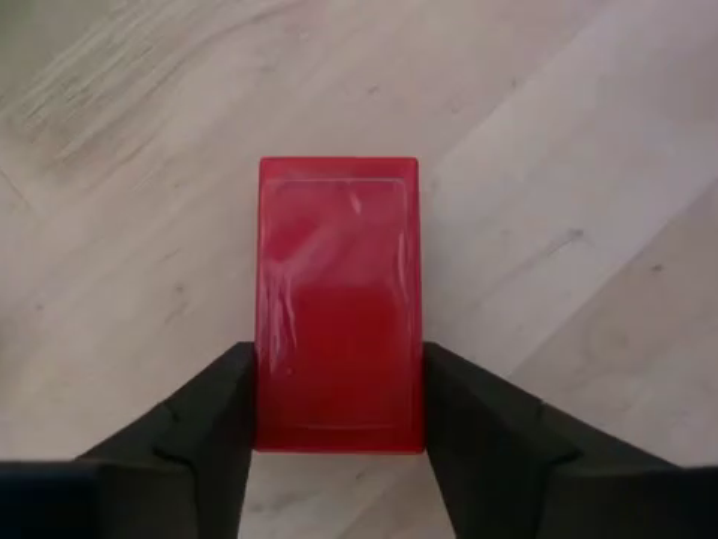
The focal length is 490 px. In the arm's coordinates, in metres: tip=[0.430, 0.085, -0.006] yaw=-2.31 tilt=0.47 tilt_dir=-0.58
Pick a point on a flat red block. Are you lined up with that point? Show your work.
Flat red block: pixel (340, 300)
Where the gripper would land: (332, 359)
Error right in the picture ≈ 0.002 m
Error up in the picture ≈ 0.013 m
Picture right, in the arm's axes = (cos(yaw), sin(yaw)) = (cos(-2.31), sin(-2.31)) = (-0.674, -0.739)
Picture up, in the arm's axes = (-sin(yaw), cos(yaw)) = (0.739, -0.674)
Move = error right × picture right + error up × picture up = 0.002 × (-0.674, -0.739) + 0.013 × (0.739, -0.674) = (0.008, -0.010) m
New position = tip + move = (0.430, 0.085) + (0.008, -0.010) = (0.438, 0.075) m
Distance to move = √(0.008² + (-0.010)²) = 0.013 m
Lined up (within 0.02 m)? 0.013 < 0.02, so yes
